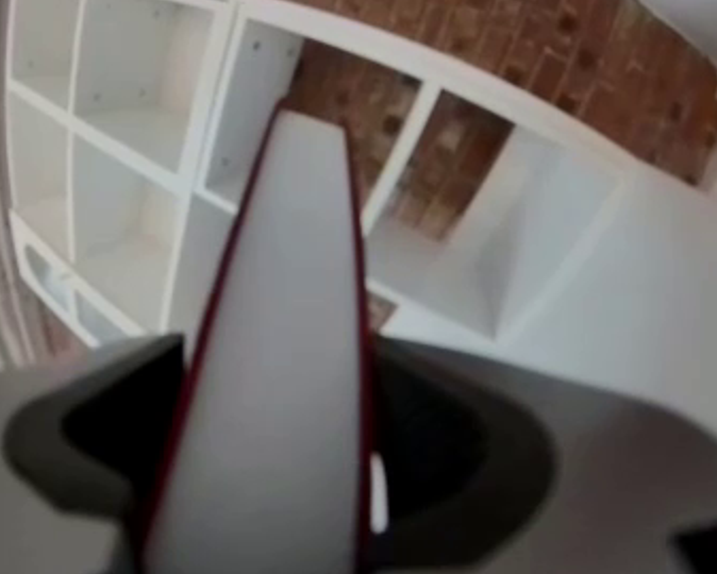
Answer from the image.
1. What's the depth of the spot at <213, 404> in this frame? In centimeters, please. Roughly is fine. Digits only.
9
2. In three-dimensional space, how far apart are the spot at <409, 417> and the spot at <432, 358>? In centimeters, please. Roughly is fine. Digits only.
2
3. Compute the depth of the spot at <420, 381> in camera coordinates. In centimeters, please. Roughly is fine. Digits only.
9
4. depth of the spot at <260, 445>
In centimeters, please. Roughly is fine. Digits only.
9
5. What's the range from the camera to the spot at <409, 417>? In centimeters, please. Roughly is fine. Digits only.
10
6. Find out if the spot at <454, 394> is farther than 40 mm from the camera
Yes.
